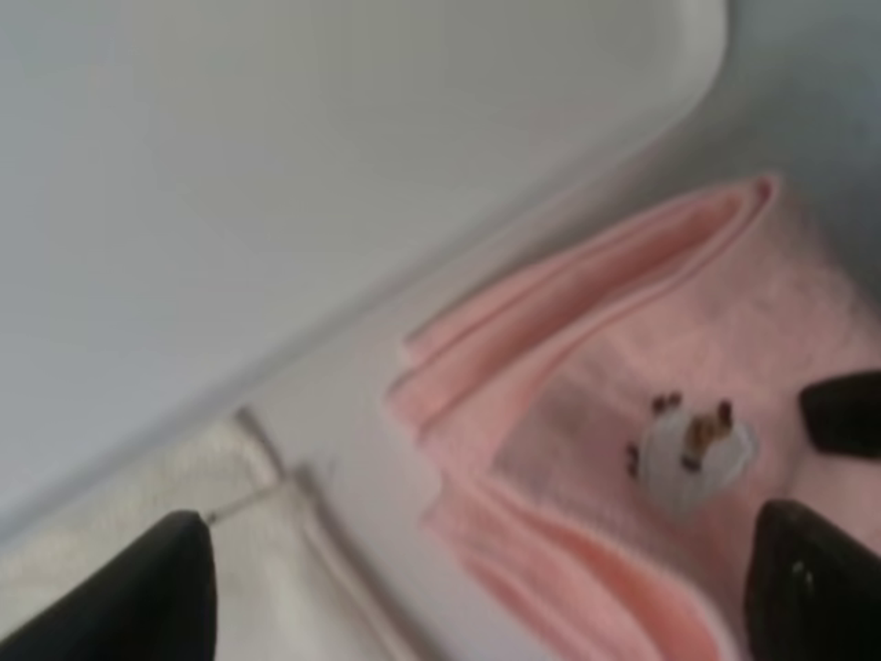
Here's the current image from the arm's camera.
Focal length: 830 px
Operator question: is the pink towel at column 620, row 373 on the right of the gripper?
Yes.
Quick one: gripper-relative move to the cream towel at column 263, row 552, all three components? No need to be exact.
5 centimeters left, 7 centimeters down and 9 centimeters forward.
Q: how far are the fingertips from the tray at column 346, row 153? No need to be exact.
About 13 centimeters.
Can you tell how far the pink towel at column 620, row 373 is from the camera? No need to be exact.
About 24 centimeters.
